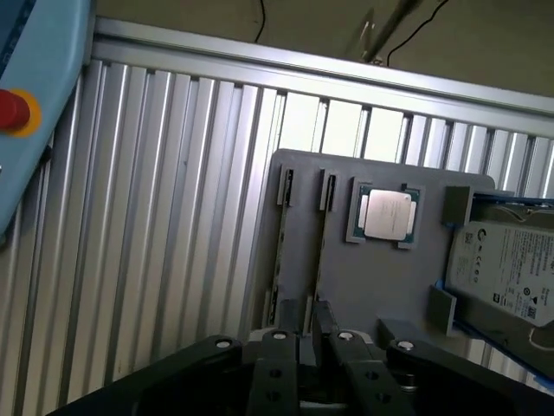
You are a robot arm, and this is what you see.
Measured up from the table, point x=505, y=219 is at 7.0 centimeters.
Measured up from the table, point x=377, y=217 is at 1.8 centimeters.
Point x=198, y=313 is 0.0 centimeters above the table.
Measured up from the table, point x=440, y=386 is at 22.5 centimeters.
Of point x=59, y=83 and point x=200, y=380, point x=200, y=380 is higher.
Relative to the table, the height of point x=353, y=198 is 1.6 centimeters.
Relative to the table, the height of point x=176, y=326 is 0.0 centimeters.
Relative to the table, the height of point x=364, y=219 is 1.7 centimeters.
